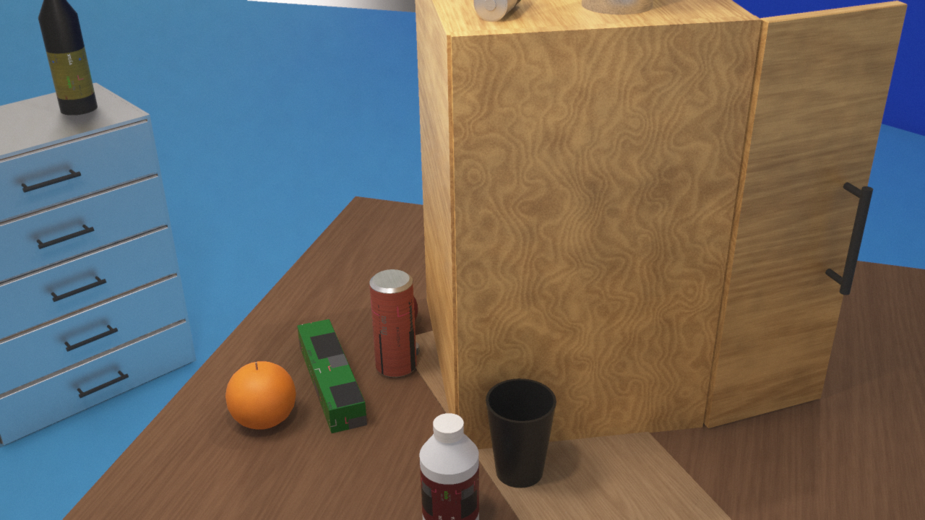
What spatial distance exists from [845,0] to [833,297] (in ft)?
11.23

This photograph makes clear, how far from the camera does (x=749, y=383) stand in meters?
1.11

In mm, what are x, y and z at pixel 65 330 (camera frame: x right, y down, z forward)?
(-991, 176, 2379)

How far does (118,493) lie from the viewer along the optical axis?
104.4cm

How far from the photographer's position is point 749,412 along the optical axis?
113.2 cm

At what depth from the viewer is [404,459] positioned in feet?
3.56

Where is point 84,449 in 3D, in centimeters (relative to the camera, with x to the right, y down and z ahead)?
(-94.3, 47.4, 238.1)

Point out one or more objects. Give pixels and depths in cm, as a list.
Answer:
- can [393,323]: 116.7 cm
- cup [520,438]: 99.3 cm

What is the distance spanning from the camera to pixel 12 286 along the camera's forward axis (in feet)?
7.37

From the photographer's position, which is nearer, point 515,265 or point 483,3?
point 483,3

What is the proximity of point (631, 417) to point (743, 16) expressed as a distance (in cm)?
46.7

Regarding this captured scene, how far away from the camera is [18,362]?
7.630 feet

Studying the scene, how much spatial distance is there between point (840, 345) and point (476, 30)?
70.8 centimetres

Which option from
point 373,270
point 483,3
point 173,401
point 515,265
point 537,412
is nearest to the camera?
point 483,3

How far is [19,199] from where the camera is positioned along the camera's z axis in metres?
2.18

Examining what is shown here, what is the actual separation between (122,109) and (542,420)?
1743 mm

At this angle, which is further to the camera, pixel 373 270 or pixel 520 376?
pixel 373 270

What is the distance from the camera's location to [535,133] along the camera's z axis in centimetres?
90.8
